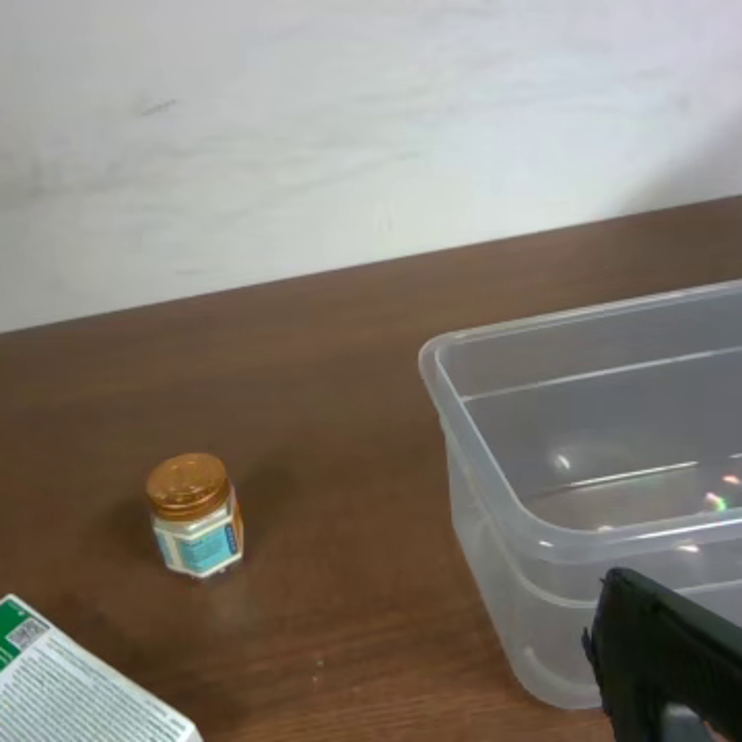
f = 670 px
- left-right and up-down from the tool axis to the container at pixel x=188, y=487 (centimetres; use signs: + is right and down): (-4, 11)
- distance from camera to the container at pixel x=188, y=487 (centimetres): 31
